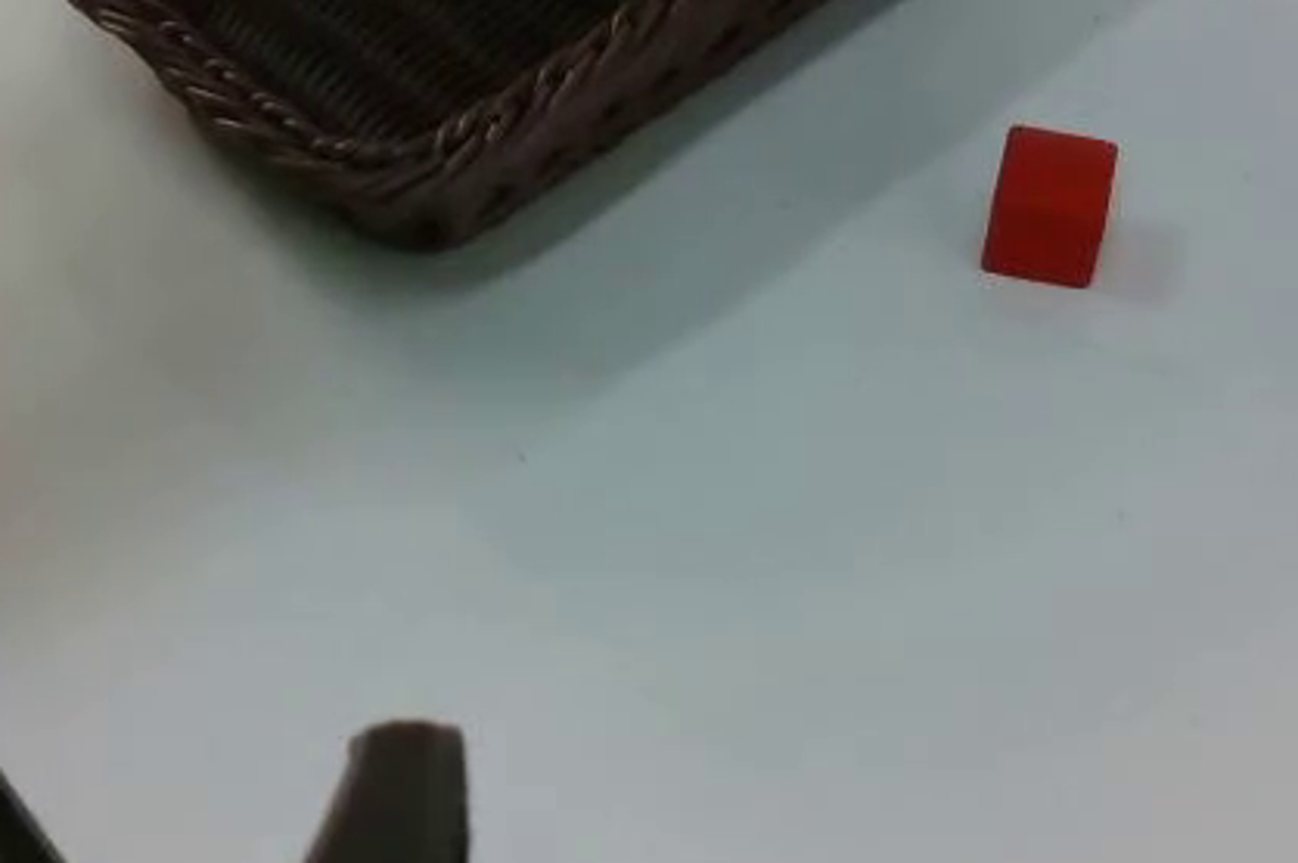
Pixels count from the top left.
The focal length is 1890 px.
Query: When the small red block seen at (1051, 197) is dragged toward the photo's centre, which side of it leads, right or left?
Result: left
Query: If this photo were mirrored left to right, would the small red block seen at (1051, 197) end up on the left half?
Result: yes
